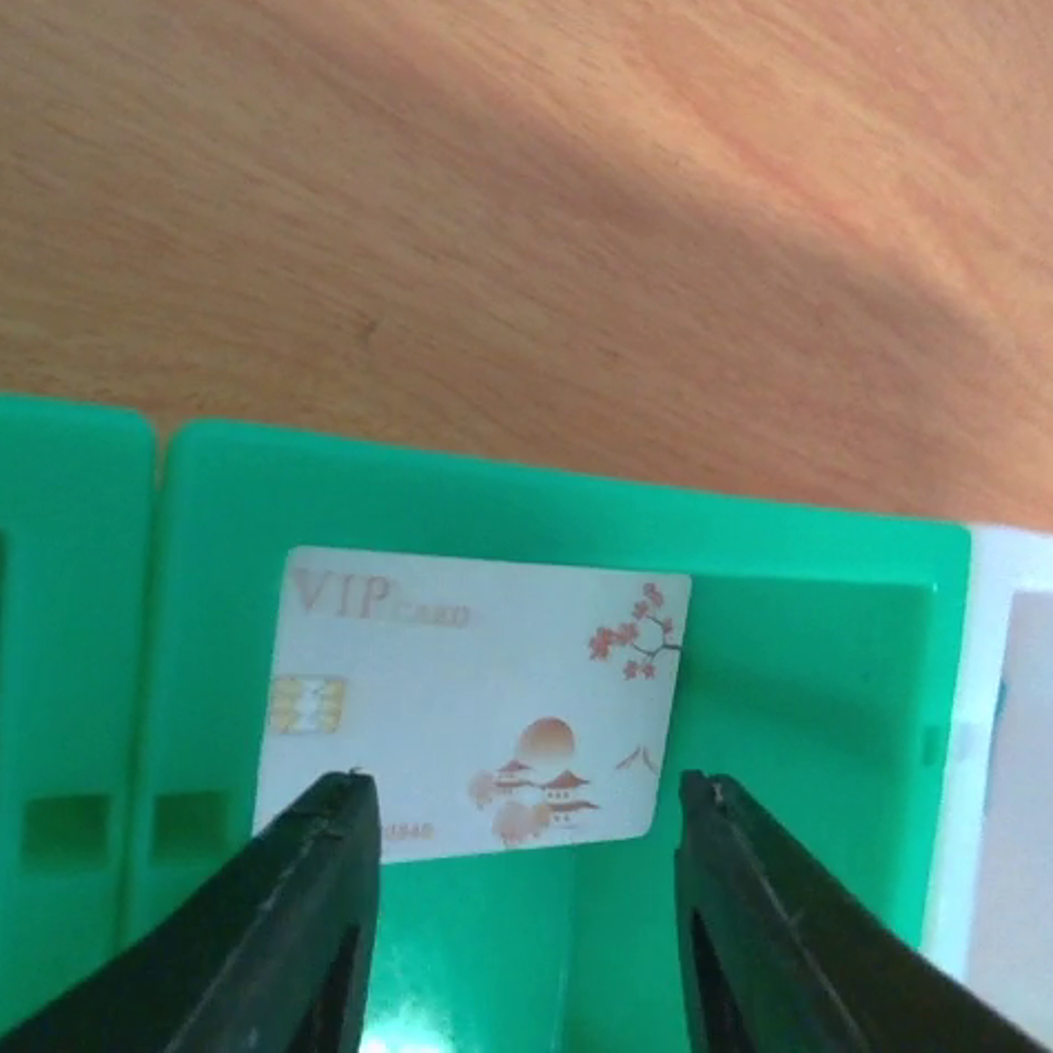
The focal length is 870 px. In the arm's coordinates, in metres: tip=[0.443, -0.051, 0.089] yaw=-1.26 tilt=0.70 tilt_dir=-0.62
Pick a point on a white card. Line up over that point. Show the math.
White card: at (499, 692)
Where the gripper would land: (350, 711)
Gap right in the picture ≈ 0.027 m
Gap up in the picture ≈ -0.001 m
Picture right, in the arm's axes = (cos(yaw), sin(yaw)) = (cos(-1.26), sin(-1.26)) = (0.306, -0.952)
Picture up, in the arm's axes = (-sin(yaw), cos(yaw)) = (0.952, 0.306)
Move = gap right * picture right + gap up * picture up = 0.027 * (0.306, -0.952) + (-0.001) * (0.952, 0.306) = (0.007, -0.026) m
Goal = tip + move = (0.443, -0.051) + (0.007, -0.026) = (0.450, -0.077) m
Distance to move = sqrt(0.007^2 + (-0.026)^2) = 0.027 m
Lined up already (within 0.02 m)? 0.027 >= 0.02, so no
